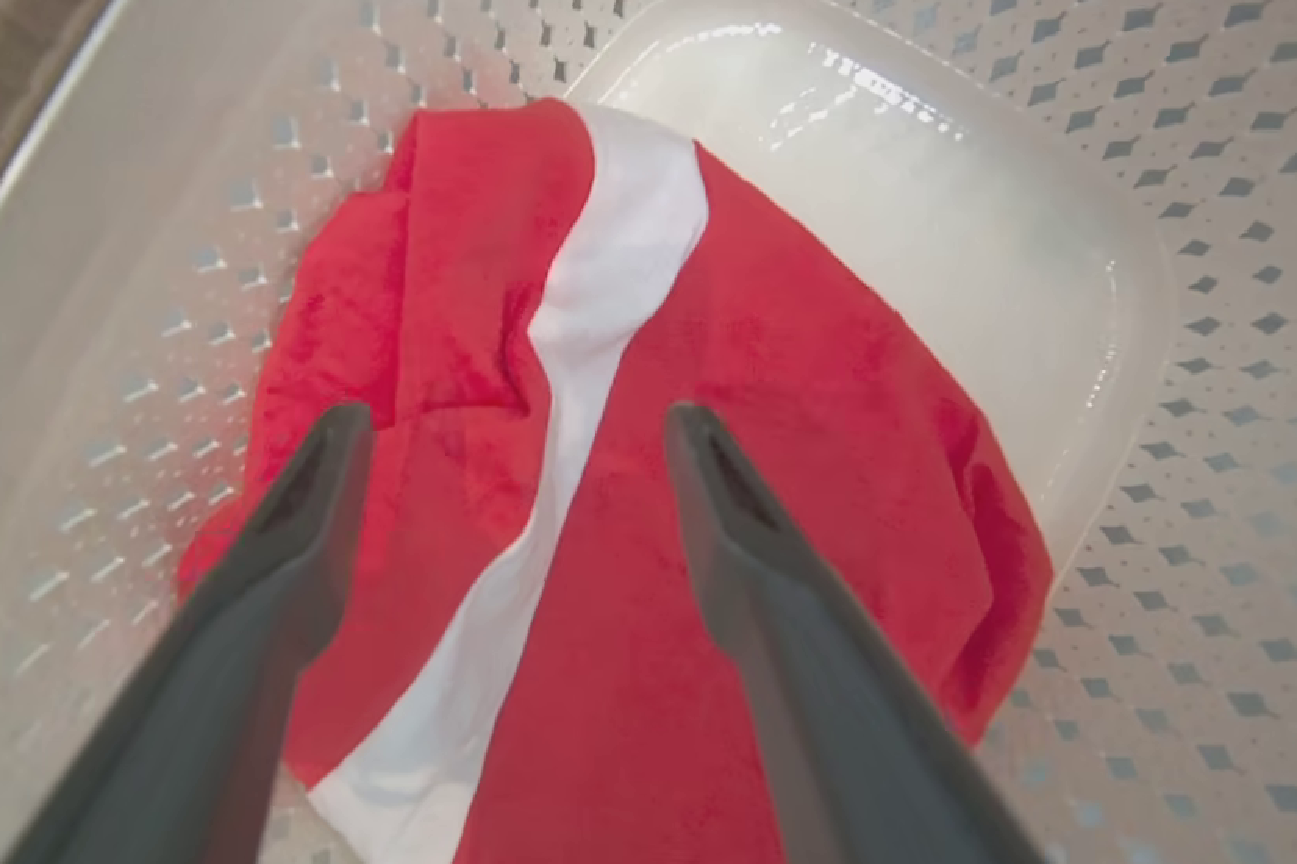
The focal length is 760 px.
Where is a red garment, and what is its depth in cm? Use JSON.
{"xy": [563, 247], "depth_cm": 17.9}
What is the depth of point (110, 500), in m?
0.155
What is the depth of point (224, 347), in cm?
16.3
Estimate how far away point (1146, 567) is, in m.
0.172
